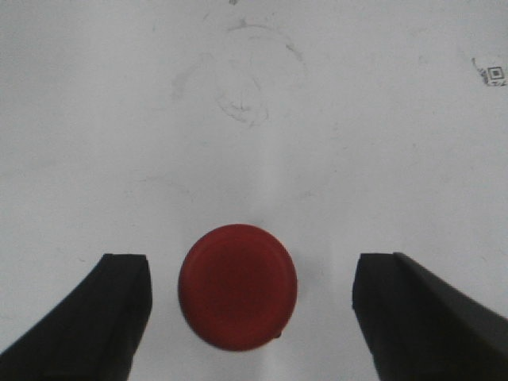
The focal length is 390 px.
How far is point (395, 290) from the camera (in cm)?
9.8
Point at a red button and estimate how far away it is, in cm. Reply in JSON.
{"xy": [239, 286], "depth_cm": 14.9}
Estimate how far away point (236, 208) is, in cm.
21.0
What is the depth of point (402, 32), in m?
0.24
